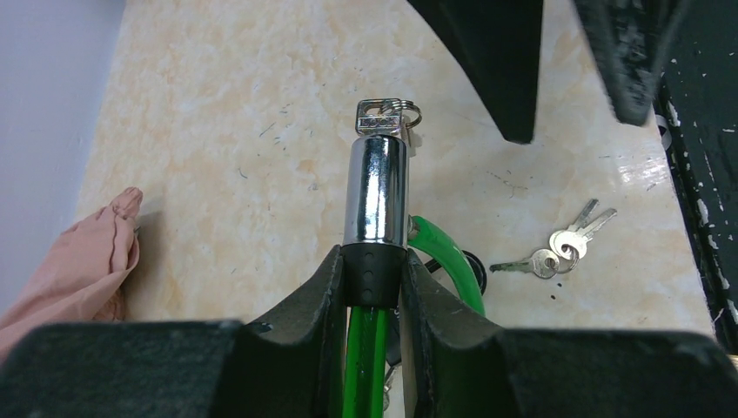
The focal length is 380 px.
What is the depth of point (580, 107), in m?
0.26
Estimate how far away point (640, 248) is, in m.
0.22
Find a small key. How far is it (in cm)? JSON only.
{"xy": [539, 265], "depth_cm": 24.4}
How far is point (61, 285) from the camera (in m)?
0.37
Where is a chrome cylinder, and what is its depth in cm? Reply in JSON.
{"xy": [375, 224], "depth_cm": 12.1}
